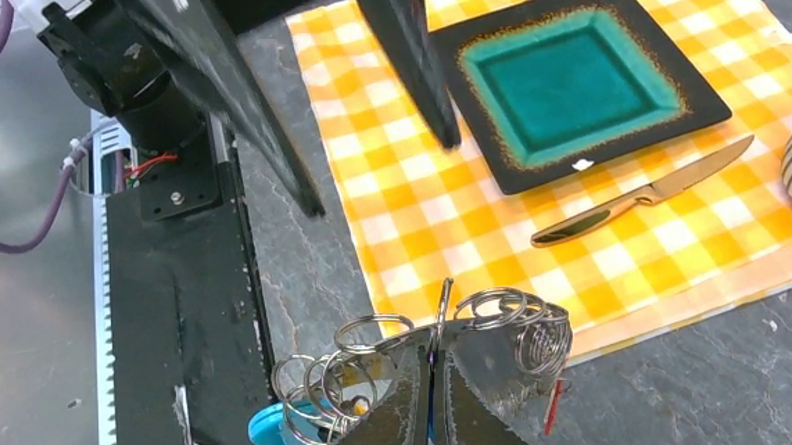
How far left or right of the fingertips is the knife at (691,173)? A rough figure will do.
21cm right
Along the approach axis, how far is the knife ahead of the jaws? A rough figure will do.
approximately 28cm
